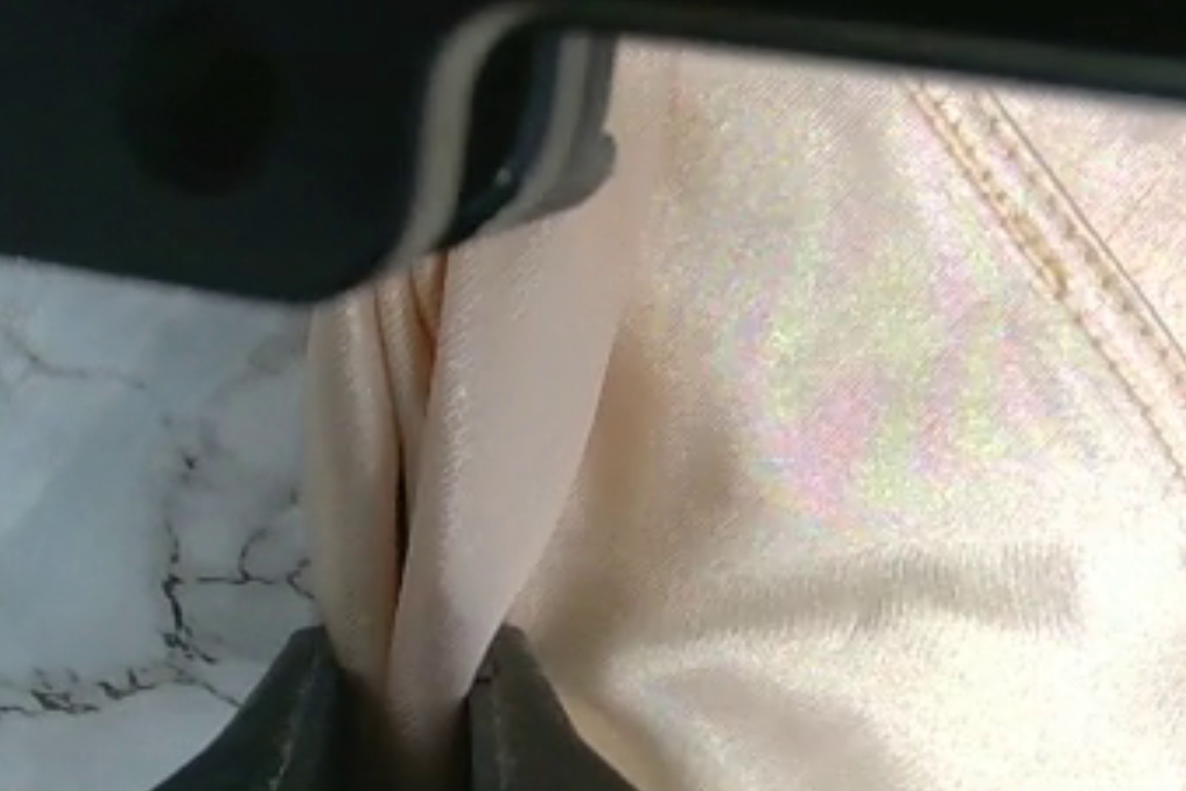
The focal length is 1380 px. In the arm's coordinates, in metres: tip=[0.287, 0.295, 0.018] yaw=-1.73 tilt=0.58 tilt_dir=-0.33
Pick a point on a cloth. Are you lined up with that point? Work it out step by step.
Cloth: at (998, 491)
Where the gripper would land: (411, 661)
Offset right in the image ≈ 0.067 m
Offset up in the image ≈ 0.015 m
Image right, in the arm's axes = (cos(yaw), sin(yaw)) = (cos(-1.73), sin(-1.73)) = (-0.159, -0.987)
Image up, in the arm's axes = (-sin(yaw), cos(yaw)) = (0.987, -0.159)
Move = offset right * image right + offset up * image up = 0.067 * (-0.159, -0.987) + 0.015 * (0.987, -0.159) = (0.004, -0.069) m
Target = tip + move = (0.287, 0.295) + (0.004, -0.069) = (0.291, 0.226) m
Distance to move = sqrt(0.004^2 + (-0.069)^2) = 0.069 m
Lined up (within 0.02 m)? 0.069 >= 0.02, so no
